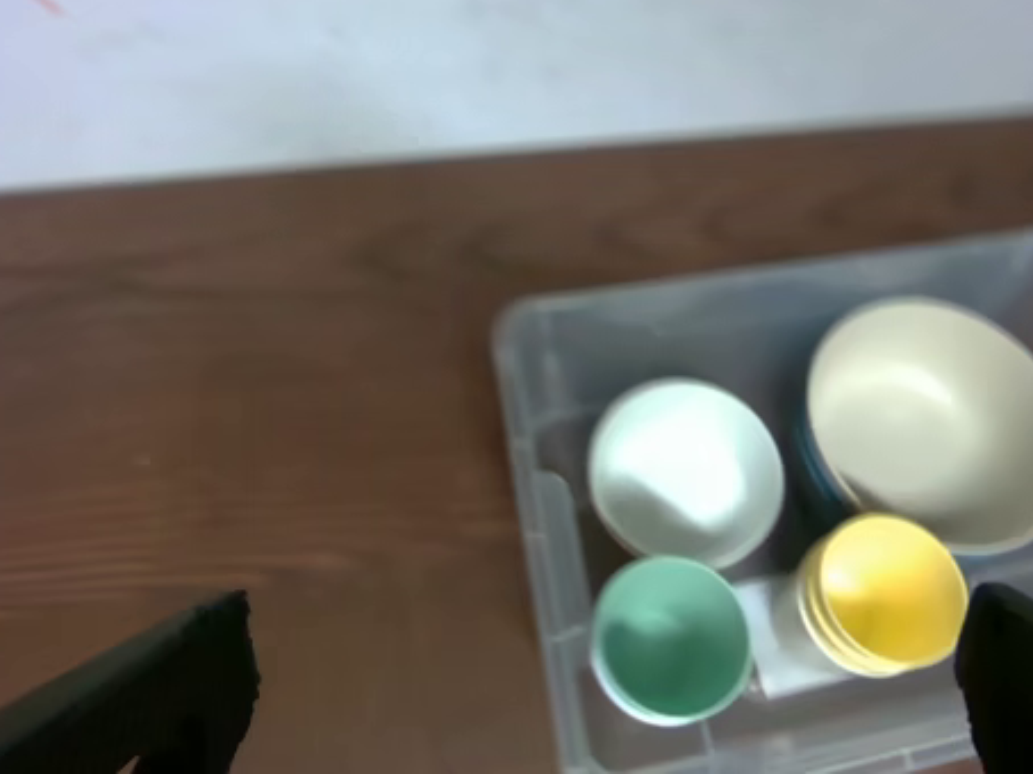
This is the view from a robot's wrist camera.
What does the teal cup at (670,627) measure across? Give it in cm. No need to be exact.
~8 centimeters
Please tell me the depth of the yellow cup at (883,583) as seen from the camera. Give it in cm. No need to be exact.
~42 centimeters
